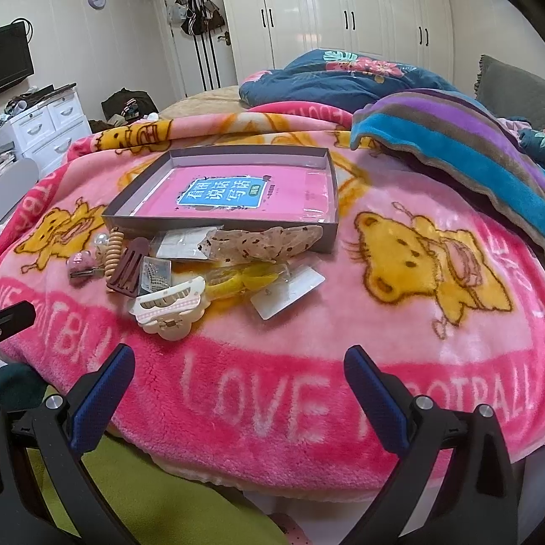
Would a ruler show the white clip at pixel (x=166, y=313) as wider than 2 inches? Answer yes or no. yes
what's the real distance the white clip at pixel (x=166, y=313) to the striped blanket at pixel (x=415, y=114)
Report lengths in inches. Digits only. 17.7
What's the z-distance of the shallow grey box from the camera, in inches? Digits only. 15.8
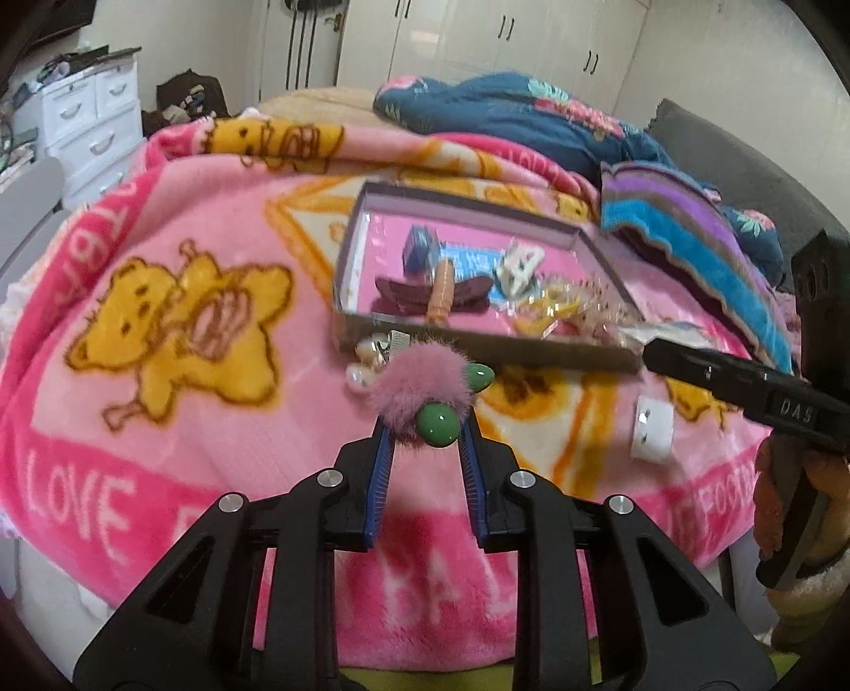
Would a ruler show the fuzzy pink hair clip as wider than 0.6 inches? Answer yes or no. yes
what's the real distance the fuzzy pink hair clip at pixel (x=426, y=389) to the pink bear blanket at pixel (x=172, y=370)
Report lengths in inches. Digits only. 7.5
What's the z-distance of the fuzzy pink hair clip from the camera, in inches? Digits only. 4.3
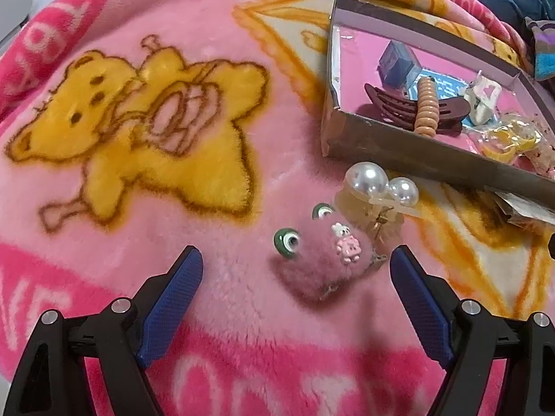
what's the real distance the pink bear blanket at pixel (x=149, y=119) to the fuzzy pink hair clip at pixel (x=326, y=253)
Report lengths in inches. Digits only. 5.9
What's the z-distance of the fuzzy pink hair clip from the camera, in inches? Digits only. 4.4
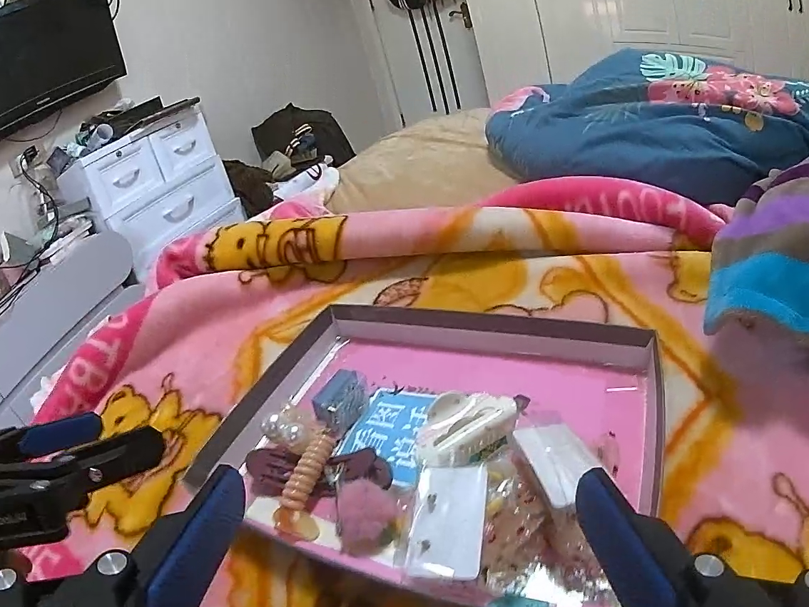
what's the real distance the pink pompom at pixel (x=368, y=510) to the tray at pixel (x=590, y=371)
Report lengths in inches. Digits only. 8.2
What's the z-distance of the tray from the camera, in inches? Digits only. 13.2
